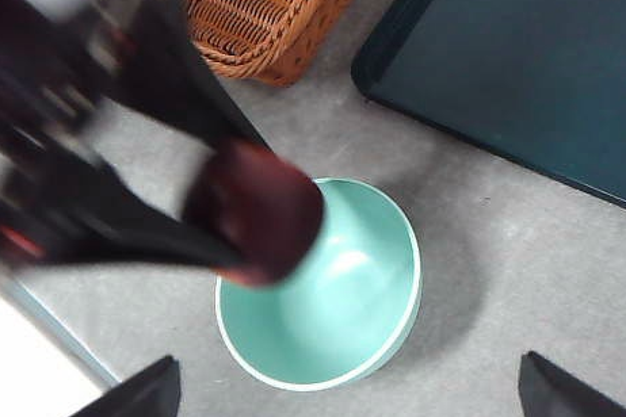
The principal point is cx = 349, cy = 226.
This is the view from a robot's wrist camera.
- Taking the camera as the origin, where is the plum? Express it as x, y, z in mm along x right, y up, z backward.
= [-35, 5, -239]
